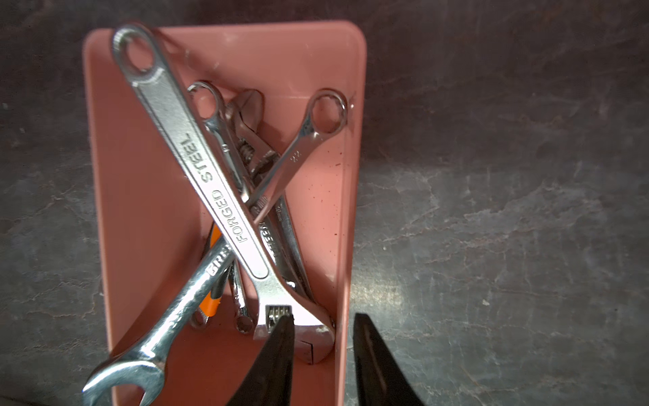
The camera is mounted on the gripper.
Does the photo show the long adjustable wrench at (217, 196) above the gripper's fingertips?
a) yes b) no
a) yes
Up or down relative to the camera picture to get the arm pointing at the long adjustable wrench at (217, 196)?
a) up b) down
a) up
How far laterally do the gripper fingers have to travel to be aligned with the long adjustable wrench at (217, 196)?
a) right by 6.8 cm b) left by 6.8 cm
b) left by 6.8 cm
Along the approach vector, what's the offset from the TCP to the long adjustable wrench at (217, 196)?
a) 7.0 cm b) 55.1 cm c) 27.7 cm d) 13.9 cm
a) 7.0 cm
